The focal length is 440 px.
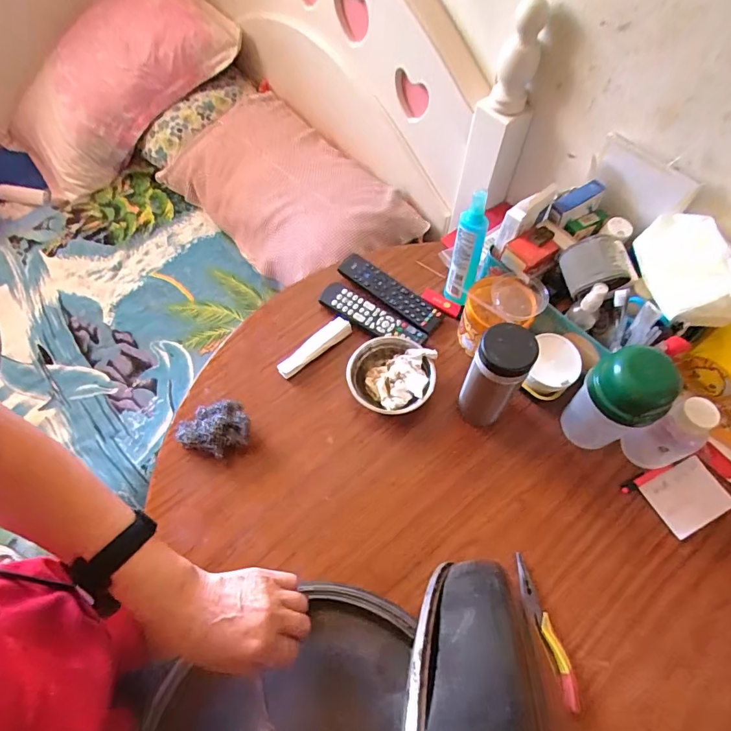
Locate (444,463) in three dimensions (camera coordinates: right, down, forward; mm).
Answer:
(108, 134, 612)

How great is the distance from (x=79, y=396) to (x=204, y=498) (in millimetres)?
546

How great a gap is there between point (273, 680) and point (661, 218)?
0.72m

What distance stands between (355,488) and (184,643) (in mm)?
263

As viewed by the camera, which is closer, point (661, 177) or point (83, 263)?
point (661, 177)

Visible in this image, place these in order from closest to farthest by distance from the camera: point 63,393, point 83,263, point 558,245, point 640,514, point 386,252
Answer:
point 640,514 < point 558,245 < point 386,252 < point 63,393 < point 83,263

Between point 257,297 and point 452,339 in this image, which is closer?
point 452,339

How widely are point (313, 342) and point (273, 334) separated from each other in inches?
2.74

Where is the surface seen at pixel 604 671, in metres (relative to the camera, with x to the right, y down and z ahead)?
(0.269, 0.344, 0.500)

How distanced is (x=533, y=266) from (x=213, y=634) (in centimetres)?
57.8

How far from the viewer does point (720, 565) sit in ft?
1.79

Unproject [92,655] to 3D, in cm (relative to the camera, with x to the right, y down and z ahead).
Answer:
(-23.5, 25.0, 38.2)

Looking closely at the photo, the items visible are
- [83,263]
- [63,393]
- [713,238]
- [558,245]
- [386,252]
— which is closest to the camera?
[713,238]

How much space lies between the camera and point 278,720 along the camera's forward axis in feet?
1.48

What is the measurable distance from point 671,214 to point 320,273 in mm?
505

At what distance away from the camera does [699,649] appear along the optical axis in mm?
507

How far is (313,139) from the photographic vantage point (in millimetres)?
1033

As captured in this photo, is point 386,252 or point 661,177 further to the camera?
point 386,252

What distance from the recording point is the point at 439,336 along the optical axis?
0.70m

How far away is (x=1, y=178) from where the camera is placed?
122.5 centimetres

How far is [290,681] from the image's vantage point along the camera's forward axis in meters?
0.47

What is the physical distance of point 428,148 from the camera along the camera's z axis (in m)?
0.92

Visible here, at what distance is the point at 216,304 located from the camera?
1.04m
